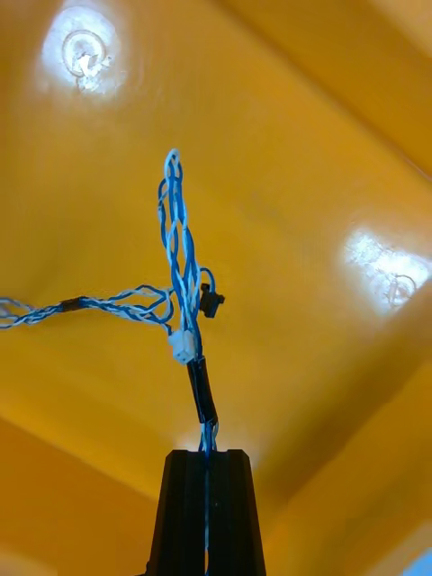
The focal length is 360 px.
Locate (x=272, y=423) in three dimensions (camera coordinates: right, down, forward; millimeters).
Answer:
(42, 88, 231)

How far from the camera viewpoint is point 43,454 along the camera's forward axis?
22.7 cm

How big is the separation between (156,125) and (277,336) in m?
0.135

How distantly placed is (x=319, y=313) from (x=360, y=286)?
0.028m

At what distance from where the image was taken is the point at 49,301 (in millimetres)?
207

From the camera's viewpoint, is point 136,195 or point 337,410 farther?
point 337,410

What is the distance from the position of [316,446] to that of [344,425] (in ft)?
0.078

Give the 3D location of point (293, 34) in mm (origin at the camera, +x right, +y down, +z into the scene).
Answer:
(39, -115, 159)

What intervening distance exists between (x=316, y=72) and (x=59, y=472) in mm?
272

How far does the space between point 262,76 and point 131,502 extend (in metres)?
0.269

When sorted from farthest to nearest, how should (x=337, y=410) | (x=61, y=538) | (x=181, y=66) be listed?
(x=337, y=410) > (x=61, y=538) > (x=181, y=66)

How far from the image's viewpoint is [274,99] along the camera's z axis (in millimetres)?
179

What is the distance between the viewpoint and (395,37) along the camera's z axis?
0.126 metres

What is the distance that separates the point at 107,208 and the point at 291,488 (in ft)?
0.729

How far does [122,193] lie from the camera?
0.191 m

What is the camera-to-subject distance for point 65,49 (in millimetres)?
173

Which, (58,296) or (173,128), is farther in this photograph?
(58,296)

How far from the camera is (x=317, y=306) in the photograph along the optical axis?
8.20 inches

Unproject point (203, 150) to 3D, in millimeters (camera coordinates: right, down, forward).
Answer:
(-2, -72, 186)

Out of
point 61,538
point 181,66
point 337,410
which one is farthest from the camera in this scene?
point 337,410

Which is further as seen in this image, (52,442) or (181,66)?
(52,442)

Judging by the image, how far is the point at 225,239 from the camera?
0.198 metres

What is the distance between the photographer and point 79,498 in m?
0.219
